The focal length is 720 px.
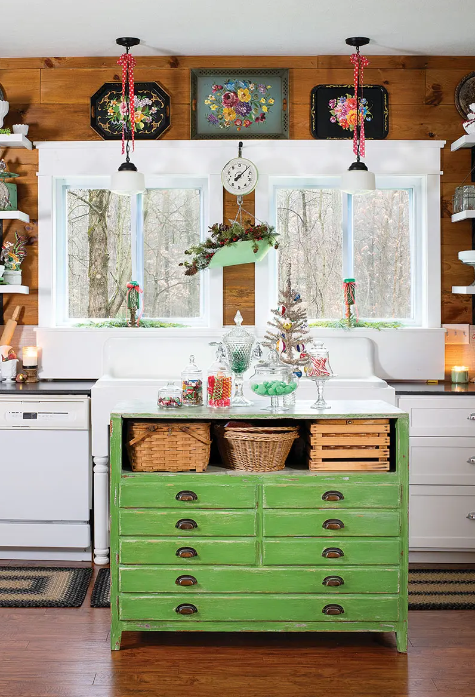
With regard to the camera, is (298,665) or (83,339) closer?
(298,665)

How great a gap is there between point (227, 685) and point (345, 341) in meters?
2.24

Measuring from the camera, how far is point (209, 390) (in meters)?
2.91

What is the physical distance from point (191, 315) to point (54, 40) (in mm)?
1759

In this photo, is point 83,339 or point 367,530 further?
point 83,339

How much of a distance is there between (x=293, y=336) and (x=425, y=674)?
1615 mm

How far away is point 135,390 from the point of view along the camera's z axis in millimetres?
3834

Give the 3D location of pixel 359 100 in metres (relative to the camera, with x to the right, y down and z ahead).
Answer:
(0.73, -1.48, 4.28)

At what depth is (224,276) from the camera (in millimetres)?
4336

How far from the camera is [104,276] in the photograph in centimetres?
445

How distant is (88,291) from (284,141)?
59.5 inches

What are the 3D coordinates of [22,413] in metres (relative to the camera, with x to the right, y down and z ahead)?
(-1.15, 0.35, 3.83)

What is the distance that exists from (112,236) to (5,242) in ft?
2.09

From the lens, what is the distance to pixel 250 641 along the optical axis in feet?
9.52

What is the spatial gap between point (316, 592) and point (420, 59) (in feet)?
10.5

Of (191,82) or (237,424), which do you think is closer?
(237,424)

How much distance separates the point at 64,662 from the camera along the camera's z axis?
272 centimetres

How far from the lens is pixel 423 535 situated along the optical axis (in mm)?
3829

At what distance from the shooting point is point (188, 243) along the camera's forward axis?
14.5ft

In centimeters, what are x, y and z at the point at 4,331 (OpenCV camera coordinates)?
(-142, -10, 435)

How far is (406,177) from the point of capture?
4351 millimetres
